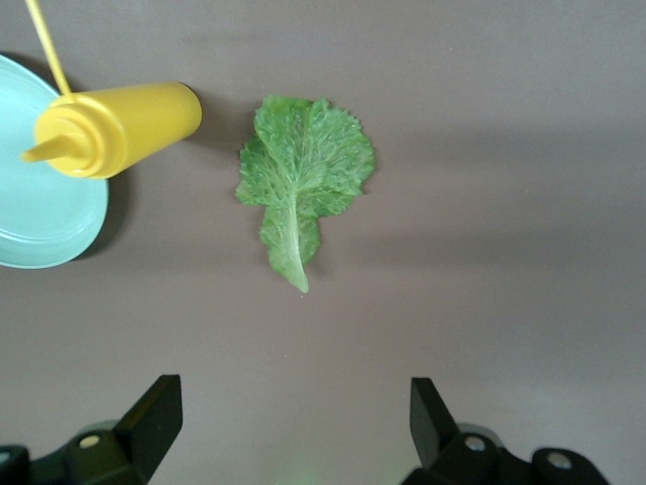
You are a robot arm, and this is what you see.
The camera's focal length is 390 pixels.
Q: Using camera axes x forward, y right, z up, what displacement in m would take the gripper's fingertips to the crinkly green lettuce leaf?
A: (0.179, -0.009, 0.118)
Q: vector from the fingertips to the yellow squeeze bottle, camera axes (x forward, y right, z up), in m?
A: (0.051, -0.105, 0.123)
